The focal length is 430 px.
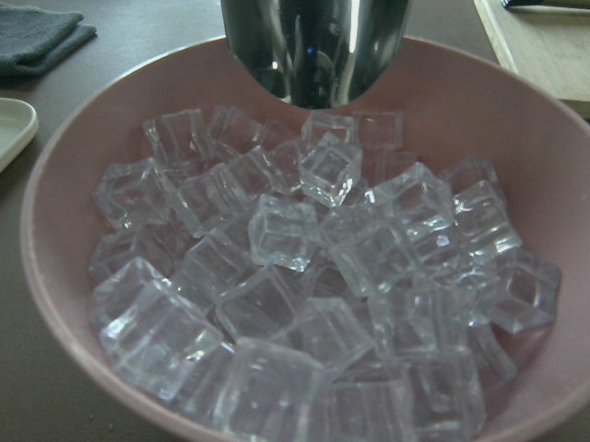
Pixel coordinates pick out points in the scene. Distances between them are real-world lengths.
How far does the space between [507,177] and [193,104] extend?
0.536 ft

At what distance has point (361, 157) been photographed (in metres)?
0.223

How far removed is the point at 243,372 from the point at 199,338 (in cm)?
1.9

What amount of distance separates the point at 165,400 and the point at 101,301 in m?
0.044

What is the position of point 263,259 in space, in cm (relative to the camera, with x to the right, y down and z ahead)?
(-1.4, 1.5, 18.6)

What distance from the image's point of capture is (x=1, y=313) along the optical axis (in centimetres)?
21.8

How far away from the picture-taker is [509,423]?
0.379 feet

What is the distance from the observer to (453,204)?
0.191 meters

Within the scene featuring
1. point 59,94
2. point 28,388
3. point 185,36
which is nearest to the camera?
point 28,388

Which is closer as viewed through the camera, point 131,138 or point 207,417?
point 207,417

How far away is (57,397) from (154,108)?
0.143 metres

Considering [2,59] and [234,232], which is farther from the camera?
[2,59]

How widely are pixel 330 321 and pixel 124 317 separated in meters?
0.068

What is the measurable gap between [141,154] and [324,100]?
98mm

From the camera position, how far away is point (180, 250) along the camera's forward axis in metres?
0.205

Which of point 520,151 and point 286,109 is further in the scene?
point 286,109

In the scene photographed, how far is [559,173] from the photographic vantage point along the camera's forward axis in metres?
0.183

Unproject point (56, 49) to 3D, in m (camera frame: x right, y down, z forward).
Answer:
(-0.219, -0.160, 0.392)

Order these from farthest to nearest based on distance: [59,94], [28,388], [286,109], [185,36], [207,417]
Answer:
[185,36] → [59,94] → [286,109] → [28,388] → [207,417]

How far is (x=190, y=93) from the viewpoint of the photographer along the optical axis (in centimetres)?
22.8

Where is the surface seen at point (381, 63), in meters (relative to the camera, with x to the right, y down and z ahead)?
(0.034, -0.064, 0.170)

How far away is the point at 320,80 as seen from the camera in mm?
168

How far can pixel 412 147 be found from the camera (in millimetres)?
231
